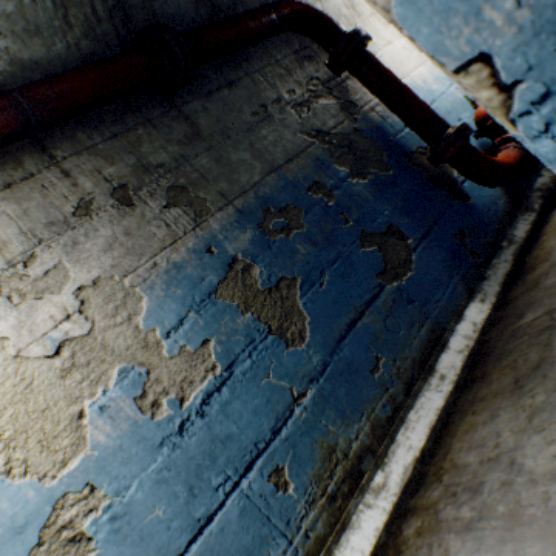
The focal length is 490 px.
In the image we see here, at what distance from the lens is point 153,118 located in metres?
2.80

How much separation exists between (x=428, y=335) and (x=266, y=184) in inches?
51.8

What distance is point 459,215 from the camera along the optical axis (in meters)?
3.71

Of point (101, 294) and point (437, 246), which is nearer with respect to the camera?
point (101, 294)

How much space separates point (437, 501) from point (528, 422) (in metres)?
0.48

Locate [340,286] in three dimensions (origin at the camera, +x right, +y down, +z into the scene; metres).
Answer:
(0.35, 0.04, 2.84)

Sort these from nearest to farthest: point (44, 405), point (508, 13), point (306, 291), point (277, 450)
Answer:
point (508, 13), point (44, 405), point (277, 450), point (306, 291)

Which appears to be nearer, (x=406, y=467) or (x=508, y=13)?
(x=508, y=13)

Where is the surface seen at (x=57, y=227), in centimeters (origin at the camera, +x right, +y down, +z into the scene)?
(-102, -23, 224)

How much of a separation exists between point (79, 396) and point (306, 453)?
3.35 ft

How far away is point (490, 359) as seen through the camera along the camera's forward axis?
8.89 feet

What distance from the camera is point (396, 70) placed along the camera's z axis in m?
4.39

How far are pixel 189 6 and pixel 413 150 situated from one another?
1.94 m

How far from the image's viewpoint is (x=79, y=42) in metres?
2.57

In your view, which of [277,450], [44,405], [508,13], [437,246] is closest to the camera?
[508,13]

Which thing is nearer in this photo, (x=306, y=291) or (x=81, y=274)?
(x=81, y=274)

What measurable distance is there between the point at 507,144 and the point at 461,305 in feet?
5.39

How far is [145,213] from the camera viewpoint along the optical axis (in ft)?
8.16

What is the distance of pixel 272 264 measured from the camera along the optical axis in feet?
8.85

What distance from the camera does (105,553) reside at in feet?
5.71

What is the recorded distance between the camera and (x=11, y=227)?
2132 mm

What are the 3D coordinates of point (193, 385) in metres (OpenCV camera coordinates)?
(-0.37, 0.47, 2.17)

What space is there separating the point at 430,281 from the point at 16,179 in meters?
2.44
